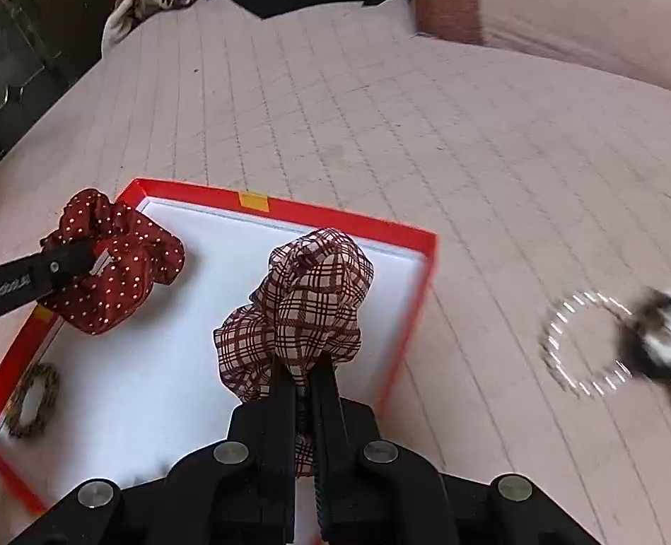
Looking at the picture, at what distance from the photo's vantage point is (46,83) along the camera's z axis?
2.726 feet

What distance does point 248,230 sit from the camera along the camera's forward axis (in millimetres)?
317

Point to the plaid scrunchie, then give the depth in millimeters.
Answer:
[302, 308], 118 millimeters

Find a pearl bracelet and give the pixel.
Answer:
(580, 341)

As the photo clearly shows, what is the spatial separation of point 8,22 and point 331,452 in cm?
115.2

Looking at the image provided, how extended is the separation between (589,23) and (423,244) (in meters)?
0.356

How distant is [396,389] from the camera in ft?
0.782

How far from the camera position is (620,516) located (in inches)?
6.63

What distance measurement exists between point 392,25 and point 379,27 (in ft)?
0.063

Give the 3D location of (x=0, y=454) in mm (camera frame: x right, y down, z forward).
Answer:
(-248, 143, 235)

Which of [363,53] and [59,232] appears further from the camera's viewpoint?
[363,53]

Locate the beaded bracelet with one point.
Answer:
(32,401)

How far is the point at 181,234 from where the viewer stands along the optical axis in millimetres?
329

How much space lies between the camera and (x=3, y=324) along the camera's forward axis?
31.7 centimetres

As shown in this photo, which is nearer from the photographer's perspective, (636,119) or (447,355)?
(447,355)

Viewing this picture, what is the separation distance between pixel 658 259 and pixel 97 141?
0.590m

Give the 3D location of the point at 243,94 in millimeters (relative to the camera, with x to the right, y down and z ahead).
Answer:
(-99, -196, 441)

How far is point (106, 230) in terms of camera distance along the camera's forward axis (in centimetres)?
22.8

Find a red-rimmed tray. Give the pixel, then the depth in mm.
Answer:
[358,223], 280 mm

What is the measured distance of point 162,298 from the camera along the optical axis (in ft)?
0.964

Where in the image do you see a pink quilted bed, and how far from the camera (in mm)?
(443, 162), 332 mm

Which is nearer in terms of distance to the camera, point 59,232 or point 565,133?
point 59,232
